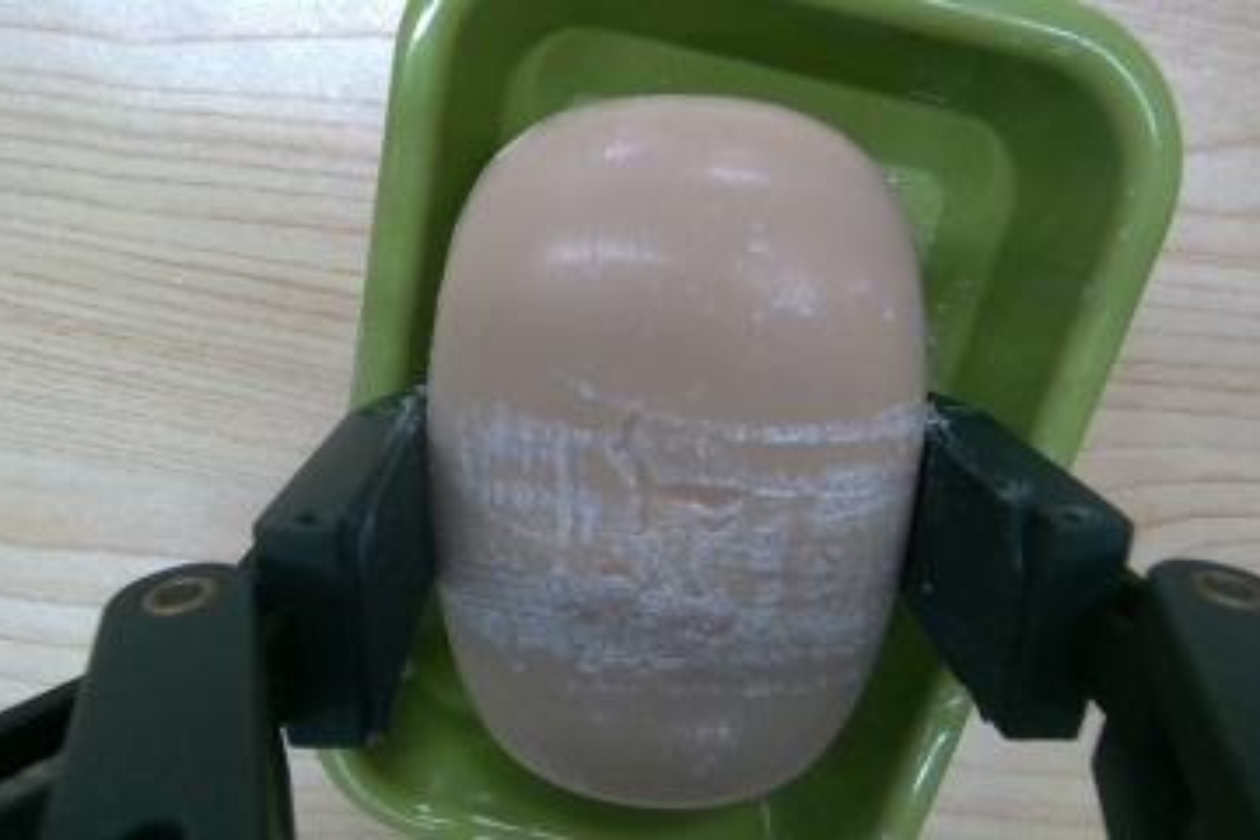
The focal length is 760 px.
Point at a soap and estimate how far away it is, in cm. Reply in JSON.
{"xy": [680, 435], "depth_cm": 7.2}
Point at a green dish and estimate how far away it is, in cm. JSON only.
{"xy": [1100, 194], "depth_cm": 9.1}
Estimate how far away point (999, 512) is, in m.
0.072
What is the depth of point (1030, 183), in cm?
10.1
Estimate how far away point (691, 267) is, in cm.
6.8
